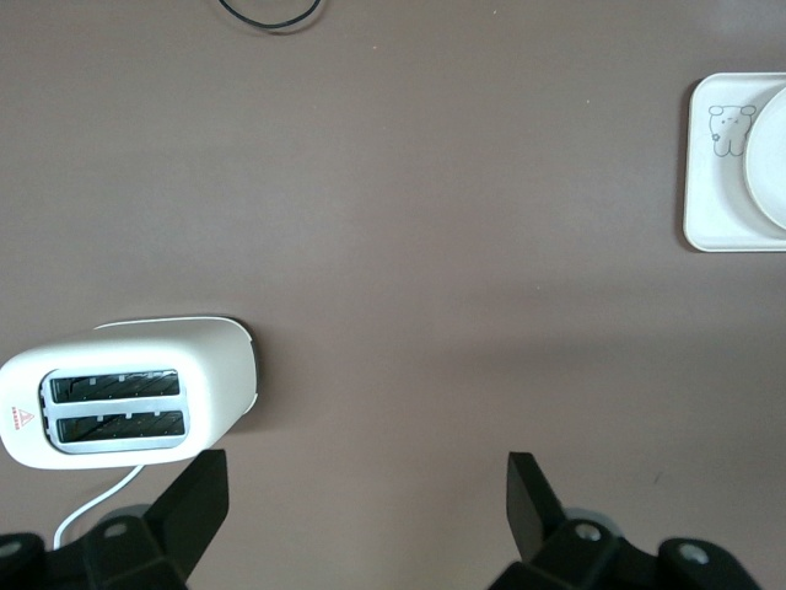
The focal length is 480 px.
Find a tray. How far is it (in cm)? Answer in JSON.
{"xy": [719, 215], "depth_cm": 60.8}
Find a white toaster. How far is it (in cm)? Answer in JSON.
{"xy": [123, 401], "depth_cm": 48.1}
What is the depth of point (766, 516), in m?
0.652
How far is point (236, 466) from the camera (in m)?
0.628
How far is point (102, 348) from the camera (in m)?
0.460
